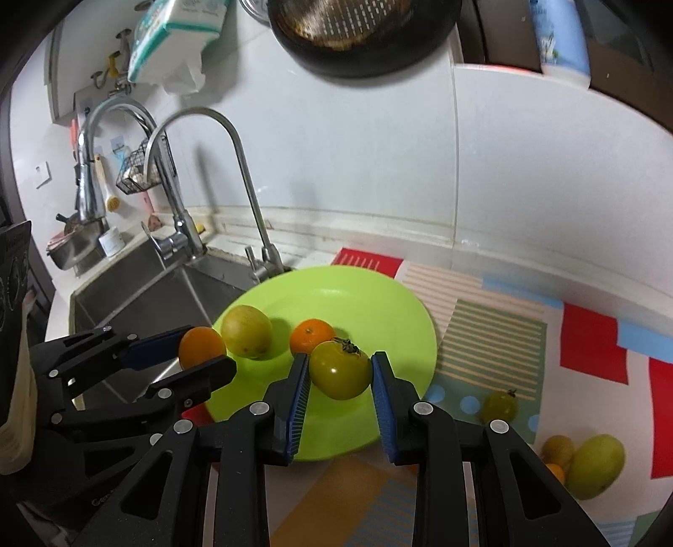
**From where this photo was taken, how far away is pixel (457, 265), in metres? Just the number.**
0.279

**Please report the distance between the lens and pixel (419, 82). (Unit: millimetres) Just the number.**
189

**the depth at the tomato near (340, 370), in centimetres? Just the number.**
10.6

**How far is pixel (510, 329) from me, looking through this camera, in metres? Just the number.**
0.213

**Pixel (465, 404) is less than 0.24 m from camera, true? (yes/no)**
yes

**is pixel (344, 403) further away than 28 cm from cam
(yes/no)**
no

